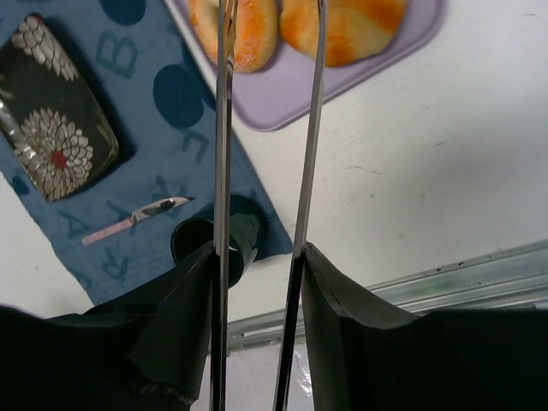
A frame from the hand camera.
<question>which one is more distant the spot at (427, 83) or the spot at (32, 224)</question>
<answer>the spot at (32, 224)</answer>
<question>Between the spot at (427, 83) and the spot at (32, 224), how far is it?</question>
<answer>63.8 centimetres</answer>
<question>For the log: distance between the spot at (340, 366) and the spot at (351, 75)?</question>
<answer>31.3 centimetres</answer>
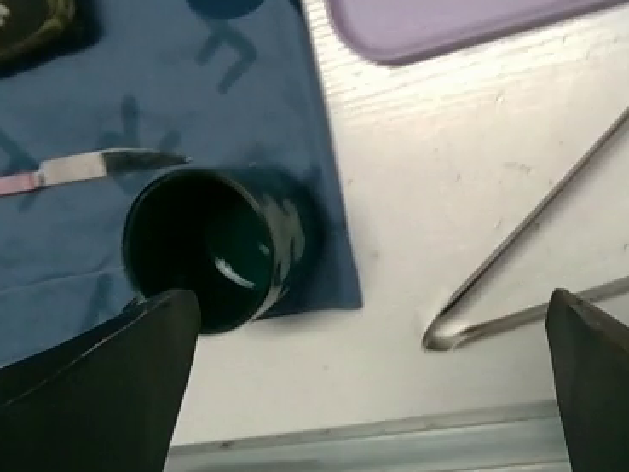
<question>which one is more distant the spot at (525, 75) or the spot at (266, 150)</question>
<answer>the spot at (266, 150)</answer>
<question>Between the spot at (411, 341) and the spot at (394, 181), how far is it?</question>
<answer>10.0 centimetres</answer>
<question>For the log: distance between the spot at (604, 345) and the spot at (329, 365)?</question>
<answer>33.8 centimetres</answer>
